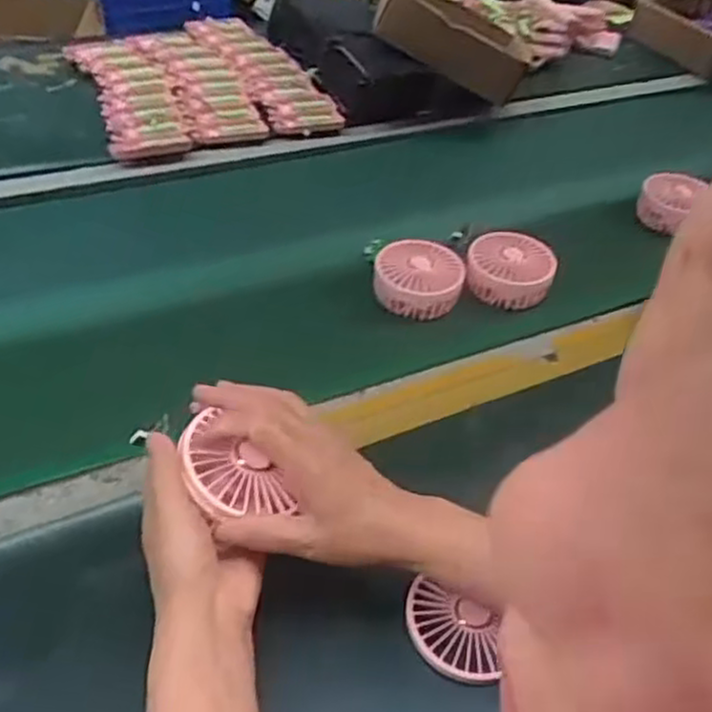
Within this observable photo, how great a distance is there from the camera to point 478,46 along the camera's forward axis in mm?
1051

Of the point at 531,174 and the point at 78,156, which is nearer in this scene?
the point at 78,156

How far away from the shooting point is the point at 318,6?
1.155 metres

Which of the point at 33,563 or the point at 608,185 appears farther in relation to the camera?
the point at 608,185

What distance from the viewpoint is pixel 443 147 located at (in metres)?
1.016

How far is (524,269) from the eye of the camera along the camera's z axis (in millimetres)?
752

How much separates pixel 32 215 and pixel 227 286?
235 millimetres

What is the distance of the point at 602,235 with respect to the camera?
900 mm

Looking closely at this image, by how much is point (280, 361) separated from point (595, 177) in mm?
559

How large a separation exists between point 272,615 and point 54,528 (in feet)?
0.529

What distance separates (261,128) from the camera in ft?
3.120

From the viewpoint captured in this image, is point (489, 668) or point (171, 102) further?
point (171, 102)

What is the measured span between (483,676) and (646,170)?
0.841m

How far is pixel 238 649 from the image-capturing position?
413 mm

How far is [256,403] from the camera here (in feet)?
1.597

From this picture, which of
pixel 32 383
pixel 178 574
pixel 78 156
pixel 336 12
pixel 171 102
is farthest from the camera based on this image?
pixel 336 12

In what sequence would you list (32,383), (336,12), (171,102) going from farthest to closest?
(336,12), (171,102), (32,383)

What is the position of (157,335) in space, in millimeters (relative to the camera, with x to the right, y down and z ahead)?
(-191, -20, 729)

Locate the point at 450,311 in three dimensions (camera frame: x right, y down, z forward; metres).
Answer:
(0.091, -0.043, 0.733)

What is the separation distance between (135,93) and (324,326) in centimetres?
47.2

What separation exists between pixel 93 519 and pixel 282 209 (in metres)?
0.528

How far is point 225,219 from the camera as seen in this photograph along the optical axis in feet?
3.064

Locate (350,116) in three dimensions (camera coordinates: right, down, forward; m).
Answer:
(-0.007, -0.322, 1.021)
